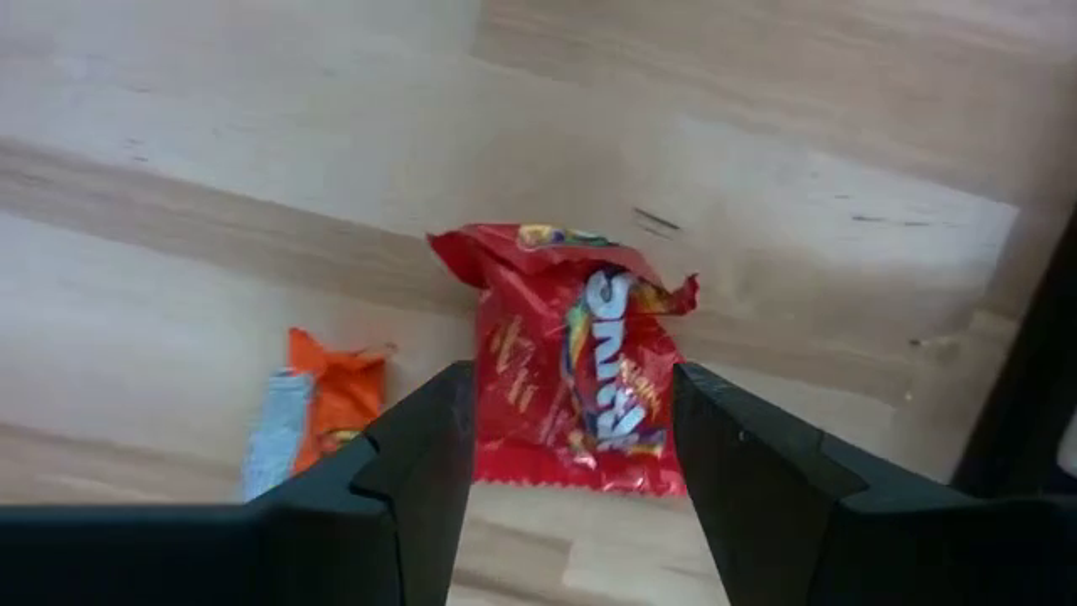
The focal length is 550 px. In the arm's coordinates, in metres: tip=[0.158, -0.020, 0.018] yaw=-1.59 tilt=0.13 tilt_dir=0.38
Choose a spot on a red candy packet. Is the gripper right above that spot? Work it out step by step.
Red candy packet: at (581, 396)
Going straight down, the gripper lands at: (587, 374)
Gap right in the image ≈ -0.002 m
Gap up in the image ≈ -0.006 m
Image right, in the arm's axes = (cos(yaw), sin(yaw)) = (cos(-1.59), sin(-1.59)) = (-0.019, -1.000)
Image up, in the arm's axes = (-sin(yaw), cos(yaw)) = (1.000, -0.019)
Move = gap right × image right + gap up × image up = -0.002 × (-0.019, -1.000) + (-0.006) × (1.000, -0.019) = (-0.006, 0.002) m
Goal = tip + move = (0.158, -0.020) + (-0.006, 0.002) = (0.152, -0.018) m
Length of the move = √((-0.006)² + 0.002²) = 0.006 m
Lined up (within 0.02 m)? 0.006 < 0.02, so yes
